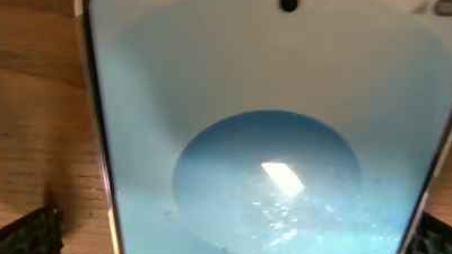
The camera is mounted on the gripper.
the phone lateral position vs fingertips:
11mm right.
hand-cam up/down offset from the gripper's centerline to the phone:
47mm up.
